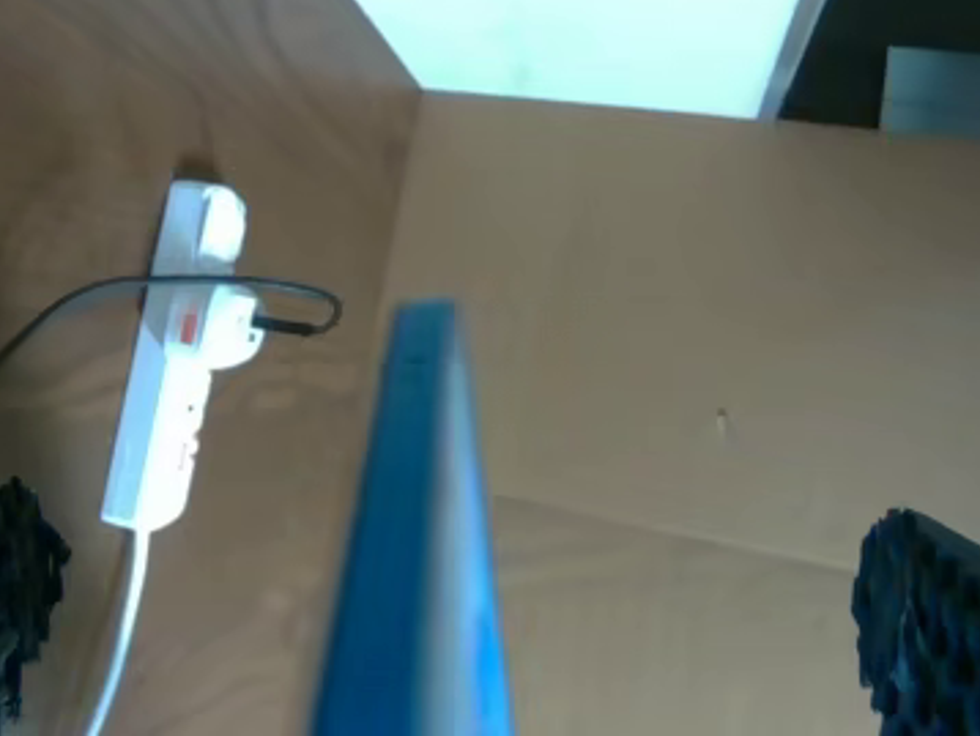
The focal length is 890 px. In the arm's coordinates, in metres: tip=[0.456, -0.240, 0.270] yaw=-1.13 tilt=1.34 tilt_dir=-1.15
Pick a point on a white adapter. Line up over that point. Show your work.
White adapter: pixel (201, 337)
Where the gripper would land: left of the picture
Gap right in the picture ≈ 0.312 m
Gap up in the picture ≈ -0.205 m
Picture right, in the arm's axes = (cos(yaw), sin(yaw)) = (cos(-1.13), sin(-1.13)) = (0.427, -0.904)
Picture up, in the arm's axes = (-sin(yaw), cos(yaw)) = (0.904, 0.427)
Move = gap right × picture right + gap up × picture up = 0.312 × (0.427, -0.904) + (-0.205) × (0.904, 0.427) = (-0.052, -0.370) m
New position = tip + move = (0.456, -0.240) + (-0.052, -0.370) = (0.404, -0.610) m
Length of the move = √((-0.052)² + (-0.370)²) = 0.374 m
Lined up to begin with (within 0.02 m)? 0.374 ≥ 0.02, so no
